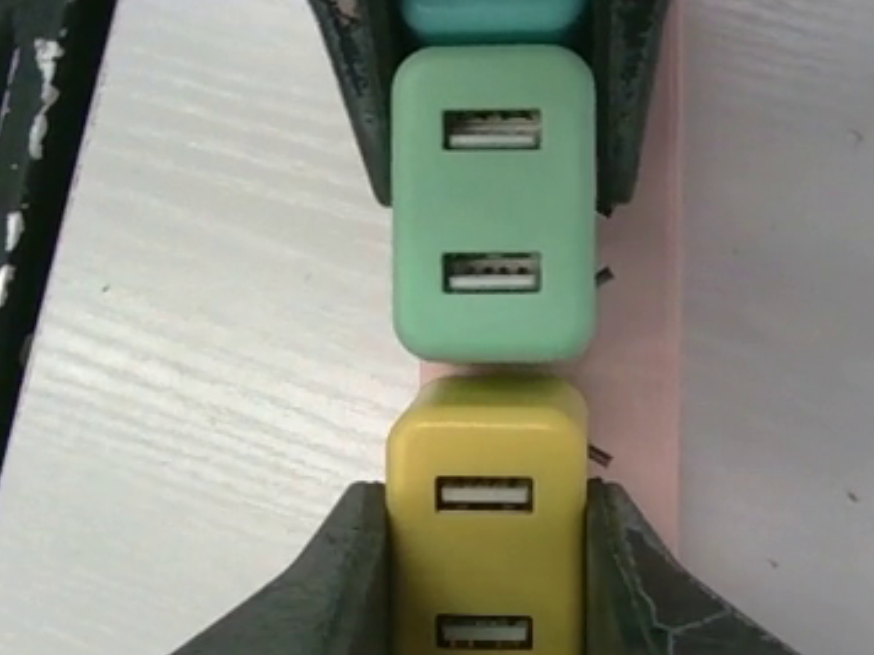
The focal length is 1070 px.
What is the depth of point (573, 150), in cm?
13.2
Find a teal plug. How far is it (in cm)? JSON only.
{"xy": [494, 170], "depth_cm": 13.2}
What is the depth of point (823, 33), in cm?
20.5
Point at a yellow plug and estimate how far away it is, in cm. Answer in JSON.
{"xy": [487, 437], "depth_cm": 13.4}
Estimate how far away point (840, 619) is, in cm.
21.3
